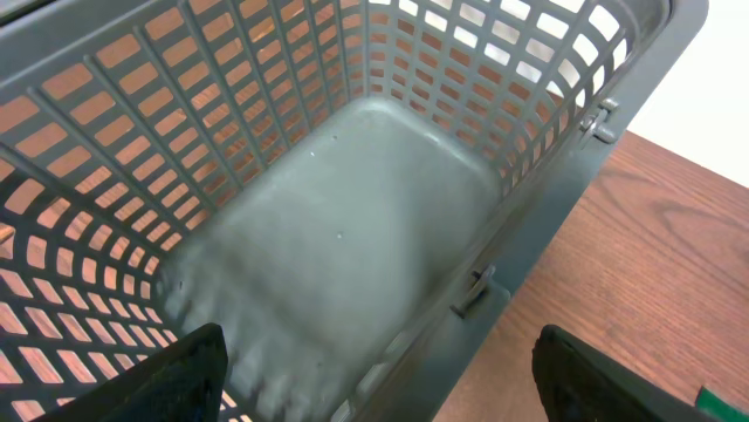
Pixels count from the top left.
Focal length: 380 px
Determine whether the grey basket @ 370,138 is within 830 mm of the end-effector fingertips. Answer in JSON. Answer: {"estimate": true}
